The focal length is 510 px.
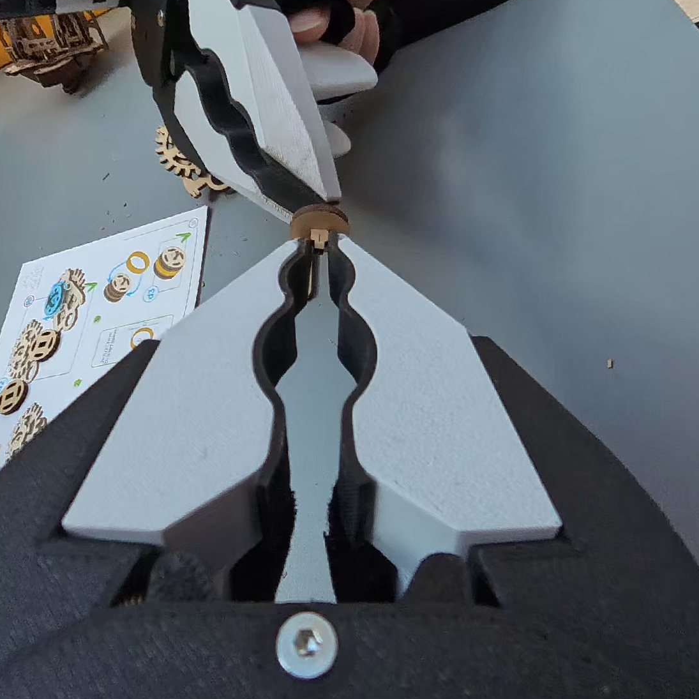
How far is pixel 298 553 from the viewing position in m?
0.190

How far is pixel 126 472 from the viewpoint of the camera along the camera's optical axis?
2.85 inches

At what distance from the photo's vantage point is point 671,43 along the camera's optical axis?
211 mm

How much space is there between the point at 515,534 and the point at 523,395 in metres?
0.025

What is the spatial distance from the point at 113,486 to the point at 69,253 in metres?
0.287

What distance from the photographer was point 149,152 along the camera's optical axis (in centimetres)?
31.9

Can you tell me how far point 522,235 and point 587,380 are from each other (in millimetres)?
62

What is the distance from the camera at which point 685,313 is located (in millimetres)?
173

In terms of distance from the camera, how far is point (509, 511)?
0.071m

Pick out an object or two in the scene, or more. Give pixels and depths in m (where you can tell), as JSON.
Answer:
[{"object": "thin wooden peg", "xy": [311, 274]}, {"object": "instruction sheet", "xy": [82, 351], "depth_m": 0.266}, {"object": "small round wooden disc", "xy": [319, 222], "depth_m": 0.143}, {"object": "grey table", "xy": [606, 271], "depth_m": 0.187}, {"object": "built wooden model", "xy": [48, 46], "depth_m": 0.353}, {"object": "loose wooden gear", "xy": [181, 165]}]

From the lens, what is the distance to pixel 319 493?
7.66 inches

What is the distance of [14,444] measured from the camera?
0.836 ft

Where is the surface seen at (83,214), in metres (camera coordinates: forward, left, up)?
(0.318, 0.175, 0.090)

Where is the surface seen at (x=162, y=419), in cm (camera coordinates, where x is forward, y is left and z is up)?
(8.0, 2.9, -1.0)
